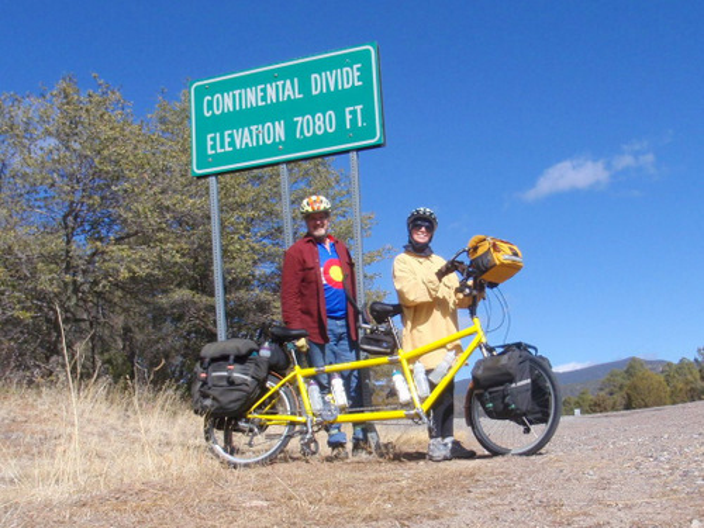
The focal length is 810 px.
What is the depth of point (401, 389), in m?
5.469
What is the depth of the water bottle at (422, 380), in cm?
543.0
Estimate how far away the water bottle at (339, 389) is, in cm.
566.4
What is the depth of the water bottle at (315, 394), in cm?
570.7
